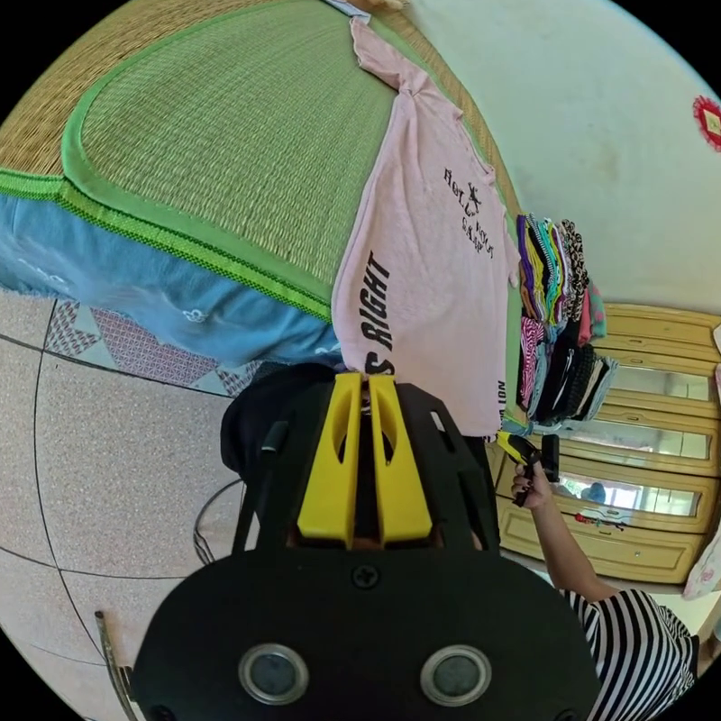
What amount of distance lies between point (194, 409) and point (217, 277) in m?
0.730

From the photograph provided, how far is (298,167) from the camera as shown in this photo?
0.716ft

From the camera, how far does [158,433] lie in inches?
25.27

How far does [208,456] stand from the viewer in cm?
76.3

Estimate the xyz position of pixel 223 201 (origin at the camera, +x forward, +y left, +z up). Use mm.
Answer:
(168, 110, 132)

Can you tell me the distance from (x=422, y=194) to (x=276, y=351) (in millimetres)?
358

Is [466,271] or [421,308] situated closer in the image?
[421,308]

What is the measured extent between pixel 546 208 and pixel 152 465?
217.3cm

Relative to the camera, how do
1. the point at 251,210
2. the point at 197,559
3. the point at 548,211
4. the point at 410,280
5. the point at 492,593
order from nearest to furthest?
the point at 492,593 → the point at 251,210 → the point at 410,280 → the point at 197,559 → the point at 548,211

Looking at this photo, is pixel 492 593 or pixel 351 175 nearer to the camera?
pixel 492 593

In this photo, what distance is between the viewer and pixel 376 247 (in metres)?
0.293

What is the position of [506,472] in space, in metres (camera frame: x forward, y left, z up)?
(1.733, -1.199, -0.894)

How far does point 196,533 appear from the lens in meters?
0.699

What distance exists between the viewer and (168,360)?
26.42 inches

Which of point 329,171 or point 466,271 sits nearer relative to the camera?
point 329,171

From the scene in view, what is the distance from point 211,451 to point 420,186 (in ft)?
3.178

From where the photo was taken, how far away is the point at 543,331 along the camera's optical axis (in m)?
1.212

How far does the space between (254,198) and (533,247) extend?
1323 mm

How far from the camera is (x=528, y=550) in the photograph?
138.1 cm

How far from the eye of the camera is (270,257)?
0.204 metres

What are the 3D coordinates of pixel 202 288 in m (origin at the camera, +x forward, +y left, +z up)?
(0.197, 0.140, 0.066)

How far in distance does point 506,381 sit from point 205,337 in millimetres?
946

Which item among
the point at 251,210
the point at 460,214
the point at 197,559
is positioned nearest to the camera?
the point at 251,210
